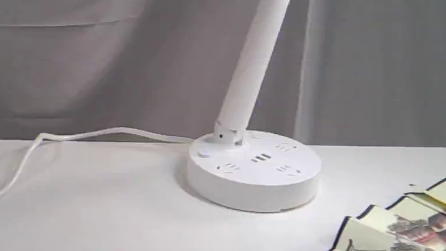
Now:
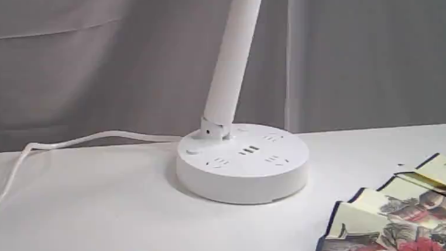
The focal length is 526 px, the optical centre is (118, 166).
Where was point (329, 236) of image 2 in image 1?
[335, 250]
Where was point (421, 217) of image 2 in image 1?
[429, 239]
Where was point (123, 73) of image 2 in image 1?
[137, 70]
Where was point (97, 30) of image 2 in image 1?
[115, 25]
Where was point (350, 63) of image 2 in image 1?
[366, 80]
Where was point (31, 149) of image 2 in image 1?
[43, 139]
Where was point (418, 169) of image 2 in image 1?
[428, 190]
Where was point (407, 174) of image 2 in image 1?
[417, 195]
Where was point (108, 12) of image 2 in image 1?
[127, 9]
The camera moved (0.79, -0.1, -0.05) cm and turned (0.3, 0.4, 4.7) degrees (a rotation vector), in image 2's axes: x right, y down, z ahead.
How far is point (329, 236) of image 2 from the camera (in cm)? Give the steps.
Match in image 1: (335, 250)
Lens distortion: small
Without the rotation = (335, 250) rotated by (-0.3, -0.4, -4.7) degrees = (337, 235)
Disparity in x = 337 − 329 = 8 px, too small to triangulate
Depth ≈ 47.6 cm
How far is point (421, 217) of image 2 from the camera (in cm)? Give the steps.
Match in image 1: (429, 239)
Lens distortion: small
Without the rotation = (429, 239) rotated by (-0.3, -0.4, -4.7) degrees = (429, 216)
Disparity in x = 429 − 421 = 8 px, too small to triangulate
Depth ≈ 48.9 cm
